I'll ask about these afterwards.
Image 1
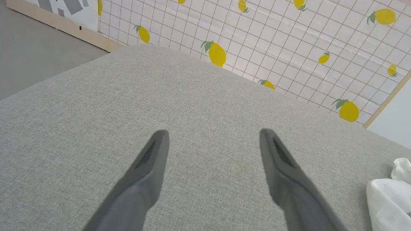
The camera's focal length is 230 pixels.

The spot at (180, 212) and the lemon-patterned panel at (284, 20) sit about 0.837 m from each other.
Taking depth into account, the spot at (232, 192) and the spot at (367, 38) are 0.854 m apart.
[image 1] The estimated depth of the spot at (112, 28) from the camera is 1.056 m.
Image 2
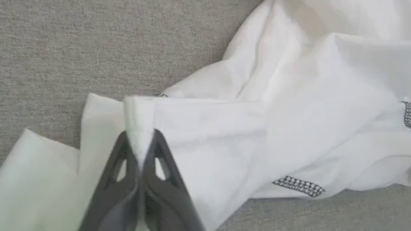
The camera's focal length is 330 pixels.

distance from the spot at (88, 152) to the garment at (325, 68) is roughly 0.161 m
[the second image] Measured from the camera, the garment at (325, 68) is 0.226 m away.
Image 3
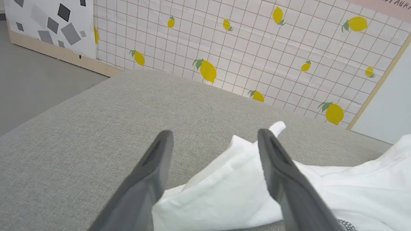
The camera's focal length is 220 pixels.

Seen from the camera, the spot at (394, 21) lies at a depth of 0.728 m.
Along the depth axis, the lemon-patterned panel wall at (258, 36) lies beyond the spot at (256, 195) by 0.682 m.
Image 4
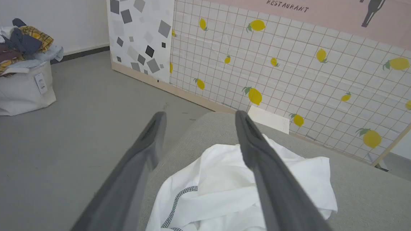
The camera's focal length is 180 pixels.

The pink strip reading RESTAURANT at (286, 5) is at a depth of 0.738 m.
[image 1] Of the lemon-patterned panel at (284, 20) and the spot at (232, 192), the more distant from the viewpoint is the lemon-patterned panel at (284, 20).
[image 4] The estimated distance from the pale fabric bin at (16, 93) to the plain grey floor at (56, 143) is 0.344 m.
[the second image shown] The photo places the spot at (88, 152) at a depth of 0.135 m.
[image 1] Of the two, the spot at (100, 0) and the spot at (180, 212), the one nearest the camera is the spot at (180, 212).
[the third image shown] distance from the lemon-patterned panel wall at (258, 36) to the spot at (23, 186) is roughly 0.858 m
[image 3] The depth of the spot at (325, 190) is 0.222 m.
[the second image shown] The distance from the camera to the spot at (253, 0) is 0.248 m.
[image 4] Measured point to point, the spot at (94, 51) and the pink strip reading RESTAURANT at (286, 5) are 1.632 m apart.
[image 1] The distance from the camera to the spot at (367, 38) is 0.792 m.
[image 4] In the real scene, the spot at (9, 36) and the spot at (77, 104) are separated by 0.445 m, point to point.
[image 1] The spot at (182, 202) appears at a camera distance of 0.202 m.
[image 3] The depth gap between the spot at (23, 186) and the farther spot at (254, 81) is 0.752 m.
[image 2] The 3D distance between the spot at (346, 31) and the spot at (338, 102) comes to 0.059 m.
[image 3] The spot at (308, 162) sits 0.299 m from the camera.
